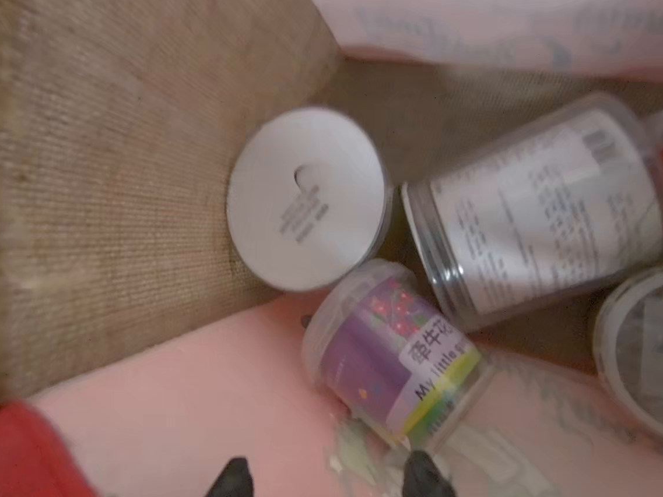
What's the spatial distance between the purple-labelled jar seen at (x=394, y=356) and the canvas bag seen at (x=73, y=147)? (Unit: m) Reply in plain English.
A string stretched from the purple-labelled jar seen at (x=394, y=356) to the canvas bag seen at (x=73, y=147) would measure 0.129 m.
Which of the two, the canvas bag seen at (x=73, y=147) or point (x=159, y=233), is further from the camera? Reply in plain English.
As for the canvas bag seen at (x=73, y=147) and point (x=159, y=233), the farther away is point (x=159, y=233).
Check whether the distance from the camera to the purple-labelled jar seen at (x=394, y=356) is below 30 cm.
yes
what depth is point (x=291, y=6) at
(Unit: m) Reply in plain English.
Point (x=291, y=6) appears at a camera distance of 0.196 m.
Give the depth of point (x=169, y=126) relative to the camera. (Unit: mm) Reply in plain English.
The estimated depth of point (x=169, y=126) from the camera is 152 mm.
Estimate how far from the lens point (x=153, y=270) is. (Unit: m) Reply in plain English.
The range from the camera to point (x=153, y=270) is 0.161 m.
